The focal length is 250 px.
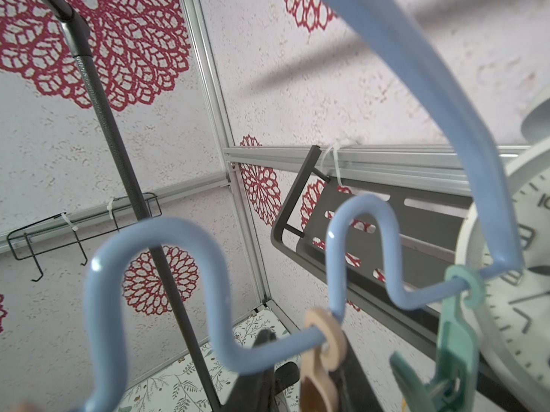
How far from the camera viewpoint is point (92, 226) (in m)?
0.576

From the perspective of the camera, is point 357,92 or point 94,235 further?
point 94,235

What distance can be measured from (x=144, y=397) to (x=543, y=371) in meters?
0.701

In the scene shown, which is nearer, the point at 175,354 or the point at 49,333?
the point at 49,333

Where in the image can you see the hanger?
[154, 225]

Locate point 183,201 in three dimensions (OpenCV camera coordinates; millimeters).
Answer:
(-229, -12, 667)

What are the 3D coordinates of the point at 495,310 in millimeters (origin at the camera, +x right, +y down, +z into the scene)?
(96, 43, 100)

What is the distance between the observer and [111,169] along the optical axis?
0.595 meters

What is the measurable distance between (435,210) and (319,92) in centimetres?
20.3

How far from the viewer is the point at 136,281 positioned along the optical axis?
25.90 inches

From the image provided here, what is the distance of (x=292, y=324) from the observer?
0.666 meters

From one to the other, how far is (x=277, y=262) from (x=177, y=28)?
1.888 feet

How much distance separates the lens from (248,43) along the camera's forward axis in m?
0.444

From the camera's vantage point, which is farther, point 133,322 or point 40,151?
point 133,322

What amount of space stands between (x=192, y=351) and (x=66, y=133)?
47.2 cm

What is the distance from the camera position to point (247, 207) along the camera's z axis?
0.725 meters

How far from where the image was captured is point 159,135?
0.623m

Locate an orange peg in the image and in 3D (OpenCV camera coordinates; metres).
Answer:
(324, 344), at (0.016, 0.041, 0.079)

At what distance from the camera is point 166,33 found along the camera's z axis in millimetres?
593
